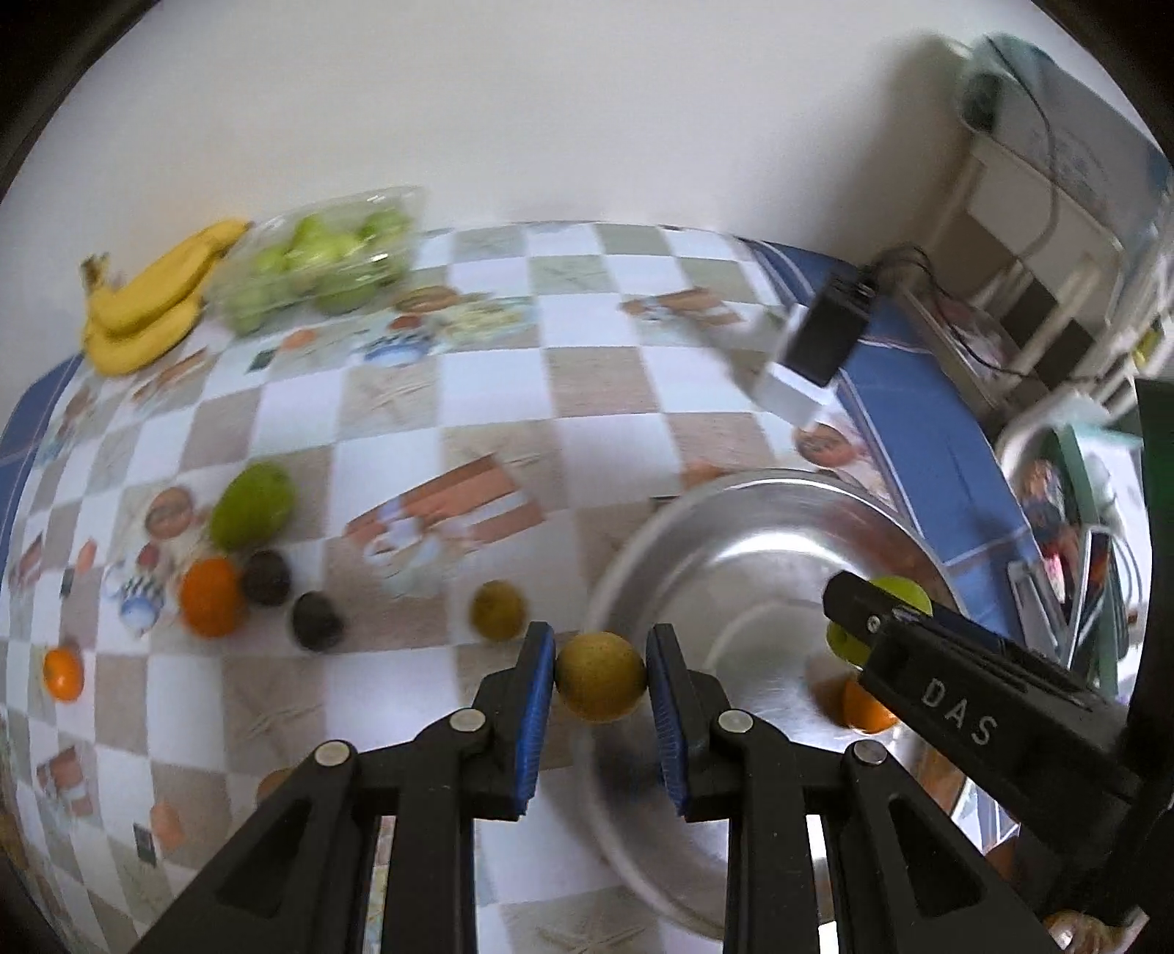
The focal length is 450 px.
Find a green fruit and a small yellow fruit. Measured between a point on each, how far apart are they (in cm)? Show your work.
Green fruit: pixel (254, 508), depth ≈ 17.7 cm
Small yellow fruit: pixel (601, 677), depth ≈ 10.9 cm
Difference across the image ≈ 17.5 cm
Depth difference = 17.7 - 10.9 = 6.8 cm
Distance = √(difference across the image² + depth difference²) = √(17.5² + 6.8²) = 18.8 cm
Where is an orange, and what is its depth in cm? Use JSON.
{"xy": [210, 591], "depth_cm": 14.9}
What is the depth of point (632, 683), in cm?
11.1
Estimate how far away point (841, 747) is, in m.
0.185
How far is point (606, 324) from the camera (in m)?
0.301
